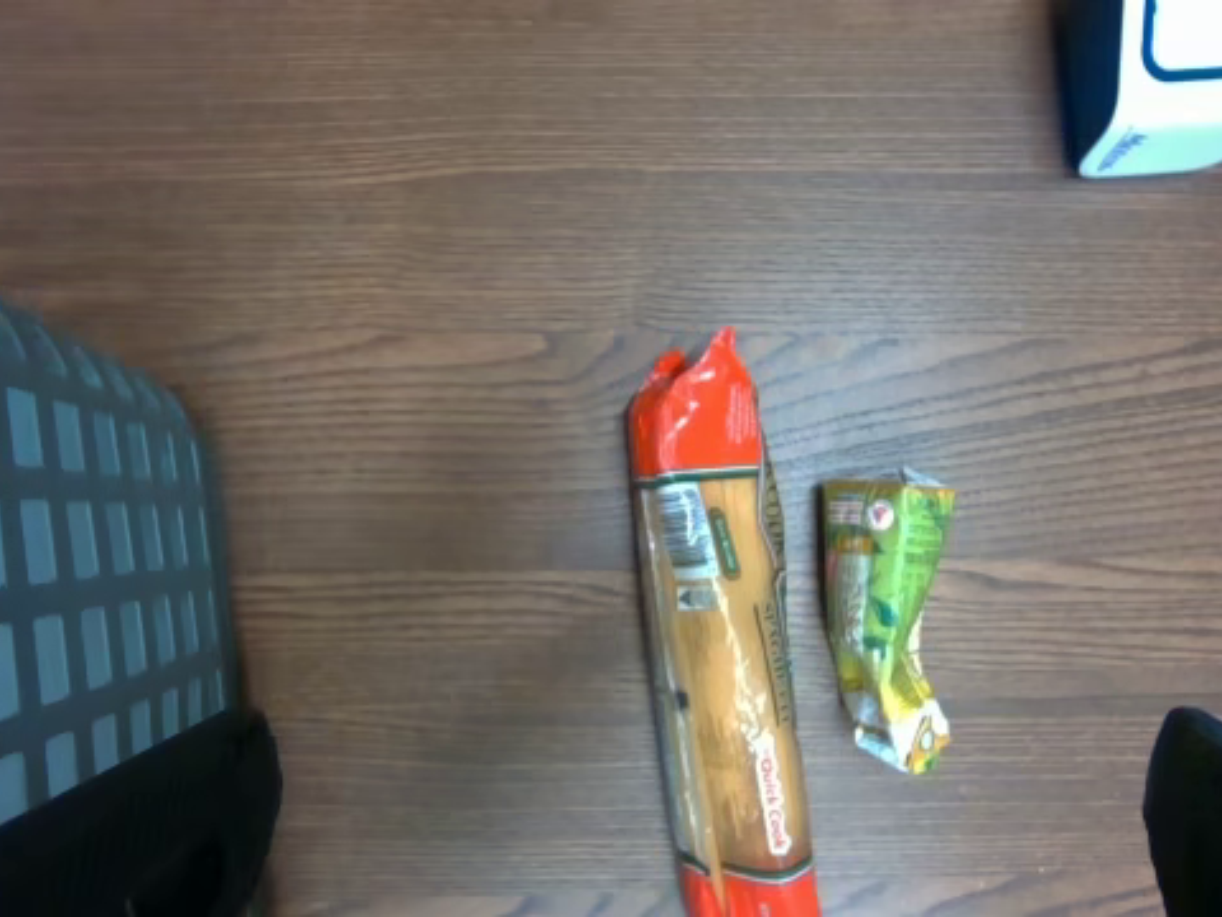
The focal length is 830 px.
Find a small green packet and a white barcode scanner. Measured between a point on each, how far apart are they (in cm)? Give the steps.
Small green packet: at (889, 513), depth ≈ 37.8 cm
White barcode scanner: at (1179, 64), depth ≈ 39.5 cm
Gap in the image plane ≈ 25.9 cm
Depth gap = 39.5 − 37.8 = 1.7 cm
Total distance = √(gap in the image plane² + depth gap²) = √(25.9² + 1.7²) = 26.0 cm
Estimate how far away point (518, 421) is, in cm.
42.7
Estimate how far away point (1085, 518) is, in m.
0.45
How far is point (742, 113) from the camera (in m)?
0.45
